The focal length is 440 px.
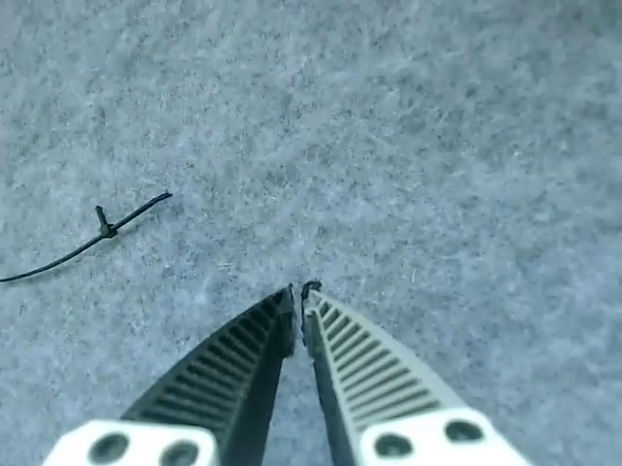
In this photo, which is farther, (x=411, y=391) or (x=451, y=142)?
(x=451, y=142)

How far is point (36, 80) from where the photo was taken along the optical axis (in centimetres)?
19.5

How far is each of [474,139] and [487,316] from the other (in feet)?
0.162

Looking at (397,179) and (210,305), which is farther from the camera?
(210,305)

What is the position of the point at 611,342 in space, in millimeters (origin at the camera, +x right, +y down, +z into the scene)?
(75, 28, 110)

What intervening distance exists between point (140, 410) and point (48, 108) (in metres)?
0.162

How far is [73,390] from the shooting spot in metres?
0.189

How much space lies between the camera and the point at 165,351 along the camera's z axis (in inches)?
6.62

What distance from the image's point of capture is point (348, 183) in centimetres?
13.7

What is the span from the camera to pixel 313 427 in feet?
0.471

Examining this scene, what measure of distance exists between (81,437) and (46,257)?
146 millimetres

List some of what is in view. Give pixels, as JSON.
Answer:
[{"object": "thin black cable tie", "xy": [112, 231]}]

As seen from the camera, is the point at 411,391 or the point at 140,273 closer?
the point at 411,391

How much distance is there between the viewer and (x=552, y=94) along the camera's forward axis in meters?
0.114

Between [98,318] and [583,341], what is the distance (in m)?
0.172

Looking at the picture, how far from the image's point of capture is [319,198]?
141mm

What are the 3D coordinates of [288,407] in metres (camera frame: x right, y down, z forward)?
(-0.007, 0.059, 0.147)

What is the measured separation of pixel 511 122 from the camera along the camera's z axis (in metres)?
0.118
